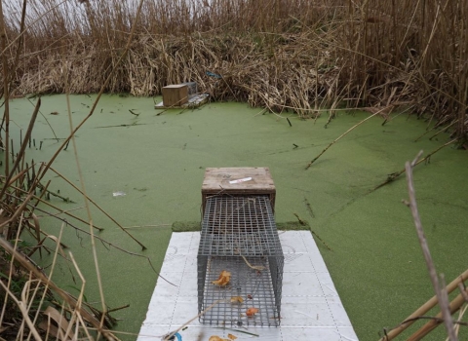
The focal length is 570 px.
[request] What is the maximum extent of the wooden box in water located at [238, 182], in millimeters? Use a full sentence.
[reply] The real-world length of the wooden box in water located at [238, 182] comes to approximately 301 millimeters.
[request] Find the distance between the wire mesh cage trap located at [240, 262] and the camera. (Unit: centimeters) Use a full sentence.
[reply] The wire mesh cage trap located at [240, 262] is at a depth of 231 centimeters.
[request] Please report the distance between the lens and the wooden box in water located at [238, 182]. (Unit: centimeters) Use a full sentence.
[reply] The estimated depth of the wooden box in water located at [238, 182] from the camera is 239 centimeters.
